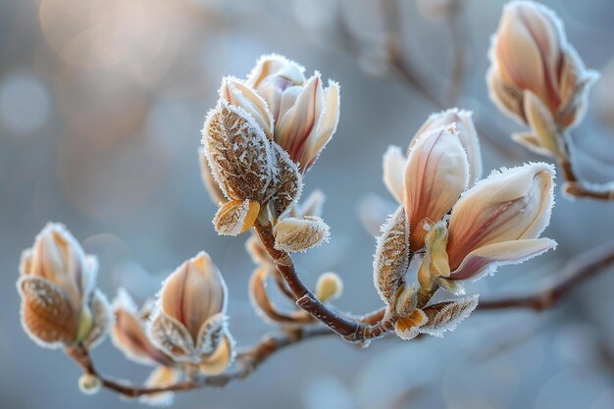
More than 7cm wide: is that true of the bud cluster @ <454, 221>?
No
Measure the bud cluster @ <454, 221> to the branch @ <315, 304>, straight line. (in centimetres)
3.9cm
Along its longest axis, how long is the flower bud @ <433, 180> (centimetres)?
3.0cm
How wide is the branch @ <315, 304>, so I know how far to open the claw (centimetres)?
0.4cm
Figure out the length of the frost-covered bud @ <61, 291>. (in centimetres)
3.6cm
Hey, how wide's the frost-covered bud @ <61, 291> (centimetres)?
2.2cm
